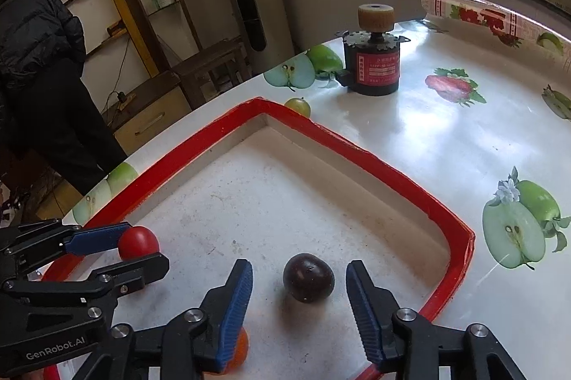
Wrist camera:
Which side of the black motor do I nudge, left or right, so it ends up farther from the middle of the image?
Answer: left
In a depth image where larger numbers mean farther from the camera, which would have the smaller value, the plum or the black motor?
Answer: the plum
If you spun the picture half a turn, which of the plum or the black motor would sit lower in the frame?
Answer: the black motor
